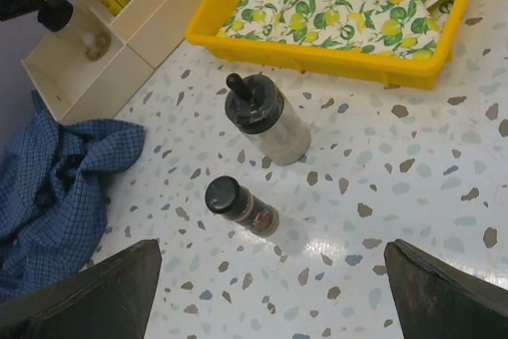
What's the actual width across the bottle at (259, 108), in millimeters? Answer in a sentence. The bottle at (259, 108) measures 58 mm across.
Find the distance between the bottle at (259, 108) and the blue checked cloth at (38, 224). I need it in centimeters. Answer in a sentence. The direct distance between the bottle at (259, 108) and the blue checked cloth at (38, 224) works out to 40.1 cm.
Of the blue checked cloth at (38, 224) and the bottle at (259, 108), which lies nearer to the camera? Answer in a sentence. Measured from the camera, the closer of the blue checked cloth at (38, 224) and the bottle at (259, 108) is the bottle.
